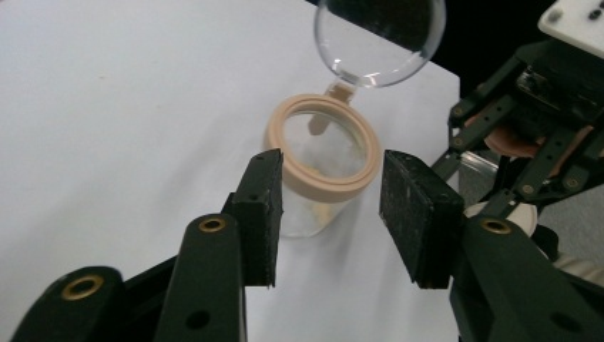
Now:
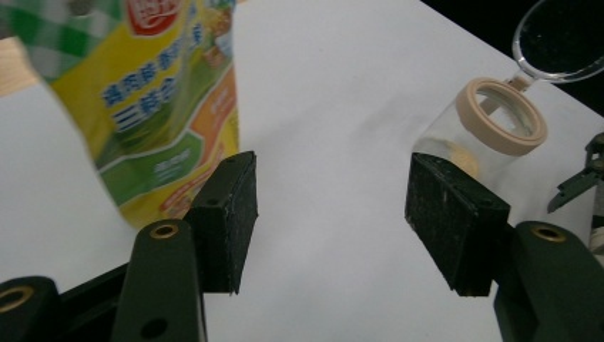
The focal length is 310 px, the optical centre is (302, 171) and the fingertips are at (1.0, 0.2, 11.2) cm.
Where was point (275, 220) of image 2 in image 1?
out of view
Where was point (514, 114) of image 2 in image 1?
[346, 130]
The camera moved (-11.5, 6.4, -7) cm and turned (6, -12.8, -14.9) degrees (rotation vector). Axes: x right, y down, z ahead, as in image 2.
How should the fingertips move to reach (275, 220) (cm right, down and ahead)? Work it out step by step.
In image 1: out of view, so can't triangulate
Depth by eye ≈ 25.8 cm
Right of the camera = (x − centre x) × depth ÷ focal length = (275 − 302) × 25.8 ÷ 310 = -2.2 cm
Down from the camera = (y − centre y) × depth ÷ focal length = (220 − 171) × 25.8 ÷ 310 = 4.1 cm
Offset = (right, down, depth) − fingertips = (-2.2, 4.1, 25.8) − (1.0, 0.2, 11.2) = (-3.2, 3.9, 14.6) cm
Between the fingers? no
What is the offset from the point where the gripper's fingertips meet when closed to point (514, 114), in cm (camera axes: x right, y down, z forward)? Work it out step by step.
In image 1: (346, 130)
Lens distortion: small
Without the rotation = (346, 130) rotated by (-6, 12.8, 14.9) degrees = (424, 184)
Parallax in x = 424 − 514 = -90 px
Pixels from centre = 424 − 302 = 122 px
Depth = (focal length × move right − pixels from centre × move ahead) ÷ parallax = (310 × (-11.5) − 122 × (-7)) ÷ (-90) = (-3565 − (-854)) ÷ (-90) = -2711 ÷ (-90) = 30.1 cm
Right of the camera ≈ 20.9 cm
Down from the camera ≈ -5.6 cm
Offset = (right, down, depth) − fingertips = (20.9, -5.6, 30.1) − (1.0, 0.2, 11.2) = (19.9, -5.8, 18.9) cm
Between the fingers? no
